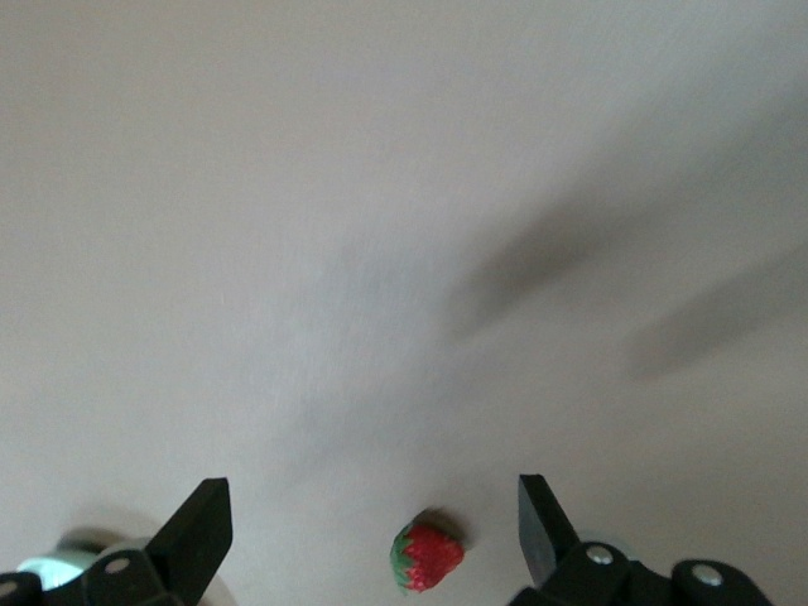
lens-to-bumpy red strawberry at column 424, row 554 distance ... 245 millimeters
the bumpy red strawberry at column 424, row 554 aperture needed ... 33 millimeters
